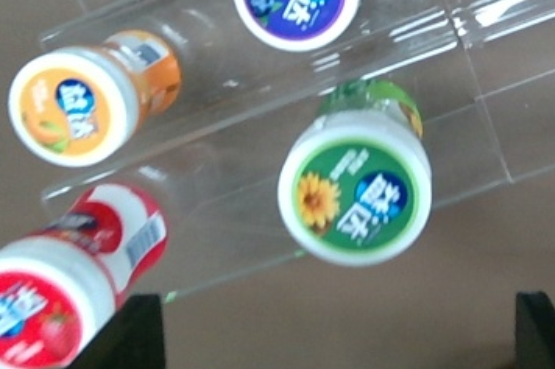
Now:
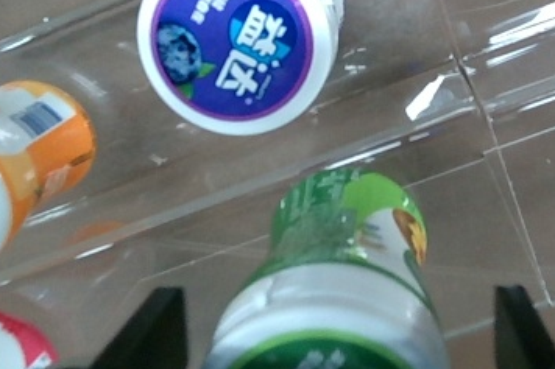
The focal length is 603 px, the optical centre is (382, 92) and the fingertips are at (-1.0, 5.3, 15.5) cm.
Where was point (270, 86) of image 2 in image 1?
[318, 17]
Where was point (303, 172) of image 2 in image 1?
[336, 84]
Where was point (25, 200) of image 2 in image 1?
[144, 105]
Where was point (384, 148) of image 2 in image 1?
[391, 67]
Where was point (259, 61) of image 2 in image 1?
[311, 0]
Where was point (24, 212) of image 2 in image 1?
[144, 113]
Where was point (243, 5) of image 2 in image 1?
out of view
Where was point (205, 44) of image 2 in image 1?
out of view
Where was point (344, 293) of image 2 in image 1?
[368, 122]
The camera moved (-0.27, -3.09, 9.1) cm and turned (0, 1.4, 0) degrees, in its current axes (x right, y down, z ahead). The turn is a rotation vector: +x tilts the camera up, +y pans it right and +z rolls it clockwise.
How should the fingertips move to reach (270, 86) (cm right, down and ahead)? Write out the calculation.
In image 1: (318, 17)
Lens distortion: small
With the camera's turn undone = (318, 17) rotated by (0, -1.4, 0) degrees = (303, 17)
Parallax in y = 17 - 86 = -69 px
Pixels from centre = 17 - 92 = -75 px
Depth = (focal length * move down - pixels from centre * move ahead) / parallax = (603 * (-3.09) - (-75) * 9.1) / (-69) = (-1863.27 - (-682.5)) / (-69) = -1180.77 / (-69) = 17.1 cm
Right of the camera = (x - centre x) * depth / focal length = (270 - 382) * 17.1 / 603 = -3.2 cm
Down from the camera = (y - centre y) * depth / focal length = (86 - 92) * 17.1 / 603 = -0.2 cm
From the fingertips = (right, down, depth) - fingertips = (-3.2, -0.2, 17.1) - (-1.0, 5.3, 15.5) = (-2.2, -5.5, 1.6) cm
Is that point where the fingertips would close? no
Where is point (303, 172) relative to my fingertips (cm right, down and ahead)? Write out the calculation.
In image 1: (336, 84)
Lens distortion: small
With the camera's turn undone = (336, 84) rotated by (0, -1.4, 0) degrees = (321, 84)
Parallax in y = 84 - 172 = -88 px
Pixels from centre = 84 - 92 = -8 px
Depth = (focal length * move down - pixels from centre * move ahead) / parallax = (603 * (-3.09) - (-8) * 9.1) / (-88) = (-1863.27 - (-72.8)) / (-88) = -1790.47 / (-88) = 20.3 cm
Right of the camera = (x - centre x) * depth / focal length = (303 - 382) * 20.3 / 603 = -2.7 cm
Down from the camera = (y - centre y) * depth / focal length = (172 - 92) * 20.3 / 603 = 2.7 cm
From the fingertips = (right, down, depth) - fingertips = (-2.7, 2.7, 20.3) - (-1.0, 5.3, 15.5) = (-1.7, -2.6, 4.8) cm
Is that point where the fingertips would close? no
